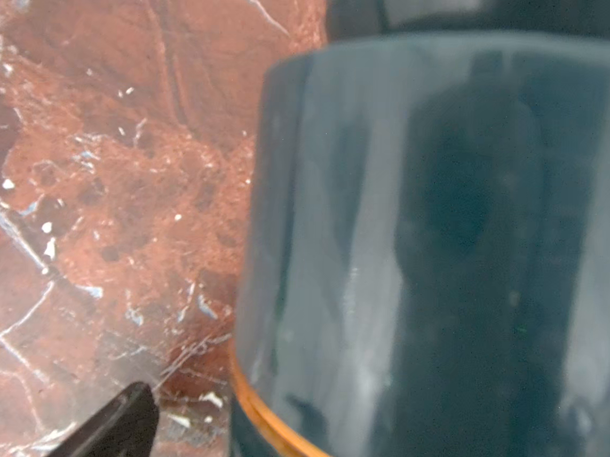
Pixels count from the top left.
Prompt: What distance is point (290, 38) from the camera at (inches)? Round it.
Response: 4 inches

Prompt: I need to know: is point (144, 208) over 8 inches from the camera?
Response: no

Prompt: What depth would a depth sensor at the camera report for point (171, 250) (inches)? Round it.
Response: 4 inches

